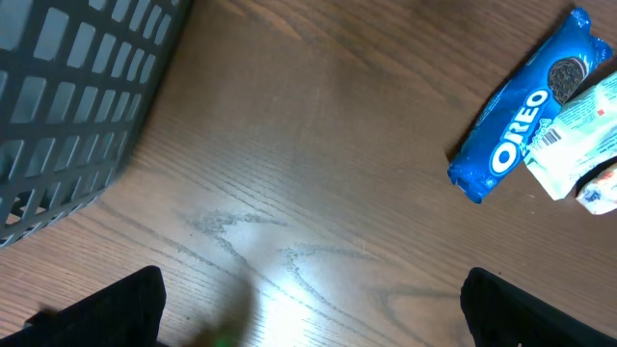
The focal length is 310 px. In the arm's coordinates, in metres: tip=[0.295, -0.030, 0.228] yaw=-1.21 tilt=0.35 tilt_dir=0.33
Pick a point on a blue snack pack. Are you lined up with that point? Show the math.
Blue snack pack: at (519, 114)
Where the gripper would land: (306, 181)
Error right in the picture ≈ 0.200 m
Error up in the picture ≈ 0.071 m
Picture right, in the arm's axes = (cos(yaw), sin(yaw)) = (cos(-1.21), sin(-1.21)) = (0.353, -0.936)
Picture up, in the arm's axes = (-sin(yaw), cos(yaw)) = (0.936, 0.353)
Move = error right × picture right + error up × picture up = 0.200 × (0.353, -0.936) + 0.071 × (0.936, 0.353) = (0.137, -0.162) m
New position = tip + move = (0.295, -0.030) + (0.137, -0.162) = (0.432, -0.192) m
Length of the move = √(0.137² + (-0.162)²) = 0.212 m
Lined up (within 0.02 m)? 0.212 ≥ 0.02, so no
